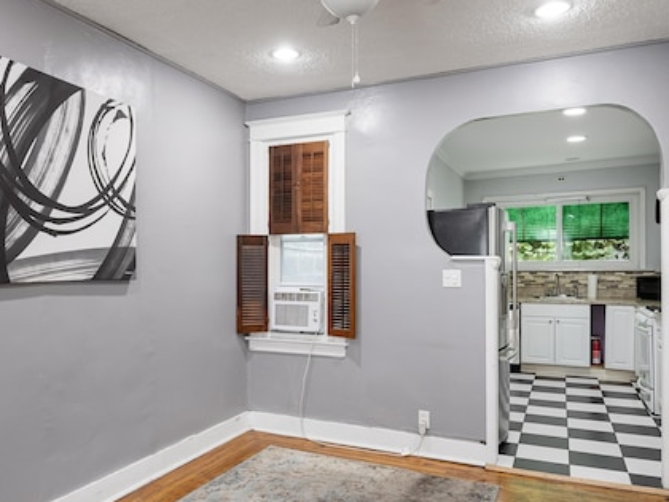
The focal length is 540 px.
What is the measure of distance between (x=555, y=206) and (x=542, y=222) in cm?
25

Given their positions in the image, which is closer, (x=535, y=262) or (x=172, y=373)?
(x=172, y=373)

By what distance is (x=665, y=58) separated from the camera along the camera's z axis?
3283 mm

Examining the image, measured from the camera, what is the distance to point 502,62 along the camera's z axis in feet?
11.5

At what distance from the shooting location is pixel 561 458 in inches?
144

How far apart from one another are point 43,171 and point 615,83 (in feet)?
10.3

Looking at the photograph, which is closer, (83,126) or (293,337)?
(83,126)

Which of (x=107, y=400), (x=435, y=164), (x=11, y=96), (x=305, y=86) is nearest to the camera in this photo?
(x=11, y=96)

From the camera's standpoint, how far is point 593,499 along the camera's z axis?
120 inches

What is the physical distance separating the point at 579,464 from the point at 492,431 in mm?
587

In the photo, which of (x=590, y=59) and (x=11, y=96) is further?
(x=590, y=59)

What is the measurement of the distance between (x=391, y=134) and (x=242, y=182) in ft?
3.78

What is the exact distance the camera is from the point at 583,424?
14.6 ft

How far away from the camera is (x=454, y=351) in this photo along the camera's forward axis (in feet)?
11.8

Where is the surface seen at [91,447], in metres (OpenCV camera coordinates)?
(-1.24, 1.00, 2.61)

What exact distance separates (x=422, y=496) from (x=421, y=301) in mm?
1229

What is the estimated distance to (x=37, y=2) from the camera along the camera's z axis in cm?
241

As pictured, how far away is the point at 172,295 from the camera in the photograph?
326 cm

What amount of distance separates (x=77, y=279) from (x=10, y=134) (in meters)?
0.73

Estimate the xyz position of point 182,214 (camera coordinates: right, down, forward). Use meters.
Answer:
(-0.98, -0.23, 3.38)

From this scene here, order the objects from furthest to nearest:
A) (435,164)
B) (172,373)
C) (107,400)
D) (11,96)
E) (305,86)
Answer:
(435,164) > (305,86) > (172,373) > (107,400) > (11,96)

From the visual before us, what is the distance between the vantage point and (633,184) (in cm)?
690

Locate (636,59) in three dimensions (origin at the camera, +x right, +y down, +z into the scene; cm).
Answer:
(169, -108, 333)
